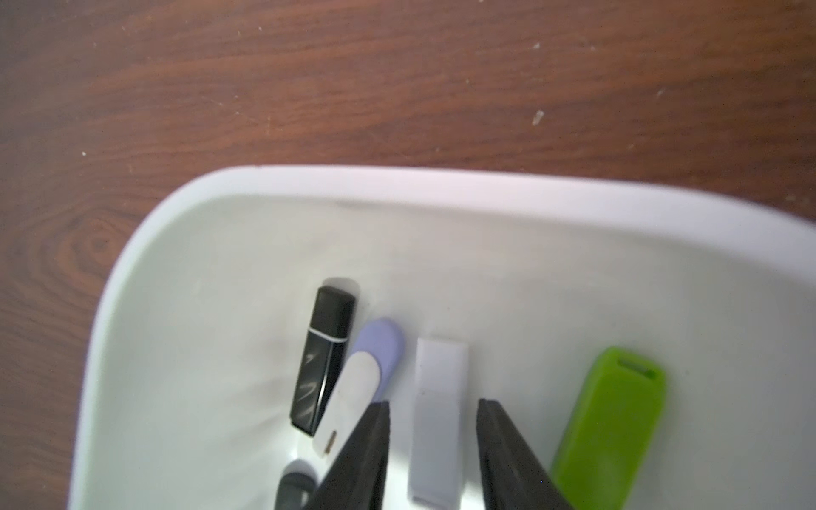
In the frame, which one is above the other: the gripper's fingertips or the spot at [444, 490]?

The gripper's fingertips.

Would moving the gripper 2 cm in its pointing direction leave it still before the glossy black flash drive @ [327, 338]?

Yes.

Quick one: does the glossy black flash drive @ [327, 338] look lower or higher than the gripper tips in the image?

Higher.

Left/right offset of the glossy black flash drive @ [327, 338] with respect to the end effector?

Left by 4.4 cm.

